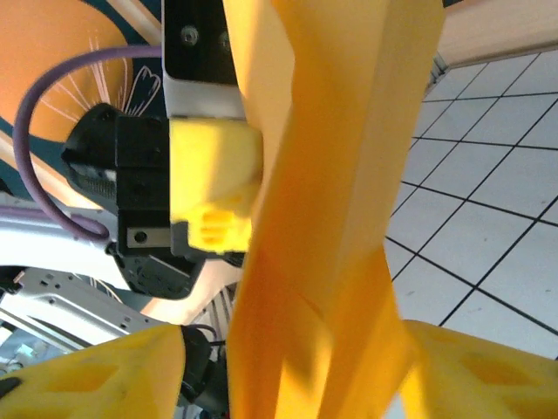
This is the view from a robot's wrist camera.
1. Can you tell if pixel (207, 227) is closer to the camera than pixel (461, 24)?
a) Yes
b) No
a
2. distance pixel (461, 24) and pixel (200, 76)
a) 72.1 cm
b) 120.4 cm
a
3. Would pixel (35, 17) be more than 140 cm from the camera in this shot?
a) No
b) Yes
a
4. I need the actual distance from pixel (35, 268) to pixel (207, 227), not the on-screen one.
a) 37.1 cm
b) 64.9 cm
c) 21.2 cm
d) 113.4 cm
a
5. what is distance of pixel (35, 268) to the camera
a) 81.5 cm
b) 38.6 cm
b
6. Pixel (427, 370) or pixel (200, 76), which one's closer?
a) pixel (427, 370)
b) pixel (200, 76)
a
